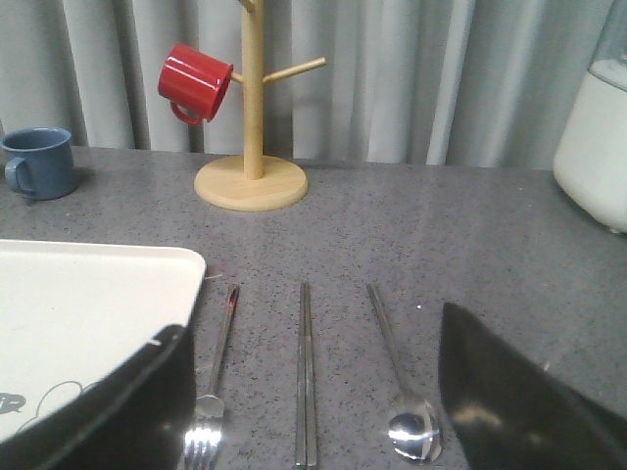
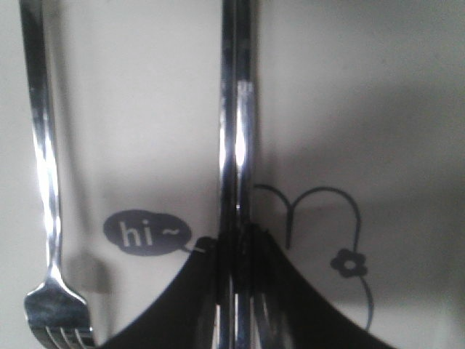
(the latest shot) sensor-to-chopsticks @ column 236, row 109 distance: 11.1 centimeters
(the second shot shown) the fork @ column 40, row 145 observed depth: 12.1 centimeters
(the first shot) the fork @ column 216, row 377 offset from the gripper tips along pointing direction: 20.3 centimeters
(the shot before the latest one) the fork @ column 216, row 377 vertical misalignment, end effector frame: down by 16.6 centimeters
